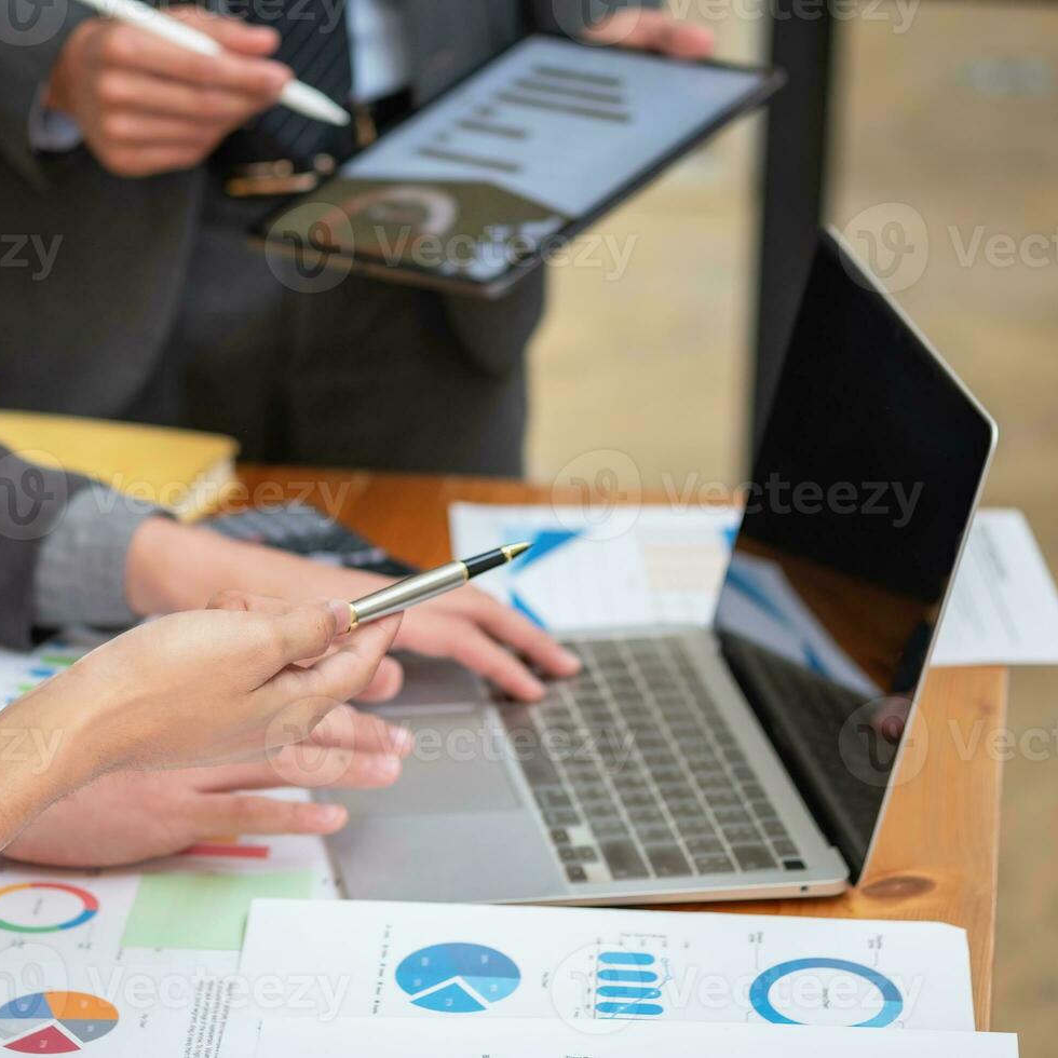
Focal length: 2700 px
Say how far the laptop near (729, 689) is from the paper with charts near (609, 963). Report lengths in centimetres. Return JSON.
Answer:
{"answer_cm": 21.5}
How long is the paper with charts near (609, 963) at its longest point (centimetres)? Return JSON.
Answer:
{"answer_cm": 27.9}
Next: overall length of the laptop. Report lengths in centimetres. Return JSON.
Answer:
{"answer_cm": 29.4}
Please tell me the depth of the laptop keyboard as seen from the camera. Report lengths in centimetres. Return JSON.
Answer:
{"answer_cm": 116.2}
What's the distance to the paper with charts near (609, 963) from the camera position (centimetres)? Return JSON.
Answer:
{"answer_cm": 104.5}
